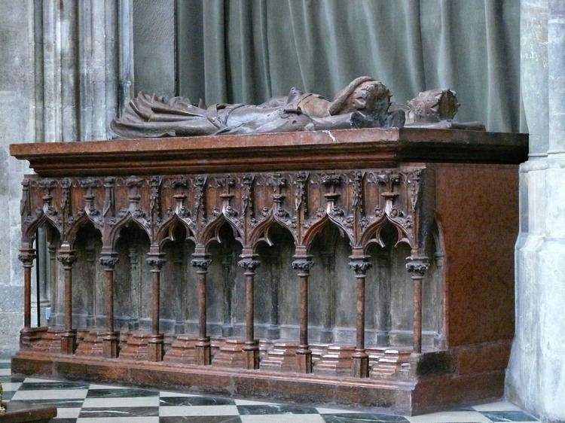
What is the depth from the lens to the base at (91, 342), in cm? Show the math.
Edges: (75, 350), (103, 350)
Physical size parallel to the image plane ~ 16.5 cm
Size in the image = 103 - 75 = 28 px
Focal length ~ 1640 px
Depth = focal length * physical size / size in the image = 1640 * 16.5 / 28 = 966.4 cm
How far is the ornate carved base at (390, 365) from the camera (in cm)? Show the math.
Edges: (372, 364), (409, 364)
Physical size parallel to the image plane ~ 20.4 cm
Size in the image = 409 - 372 = 37 px
Depth = focal length * physical size / size in the image = 1640 * 20.4 / 37 = 904.2 cm
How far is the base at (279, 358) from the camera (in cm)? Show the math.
Edges: (260, 361), (297, 361)
Physical size parallel to the image plane ~ 20.2 cm
Size in the image = 297 - 260 = 37 px
Depth = focal length * physical size / size in the image = 1640 * 20.2 / 37 = 895.4 cm
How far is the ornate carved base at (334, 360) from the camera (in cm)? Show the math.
Edges: (314, 367), (351, 367)
Physical size parallel to the image plane ~ 19.7 cm
Size in the image = 351 - 314 = 37 px
Depth = focal length * physical size / size in the image = 1640 * 19.7 / 37 = 873.2 cm
